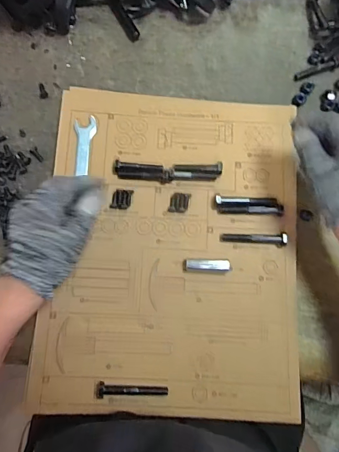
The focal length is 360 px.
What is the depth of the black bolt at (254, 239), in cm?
42.8
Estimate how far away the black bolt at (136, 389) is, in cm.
39.1
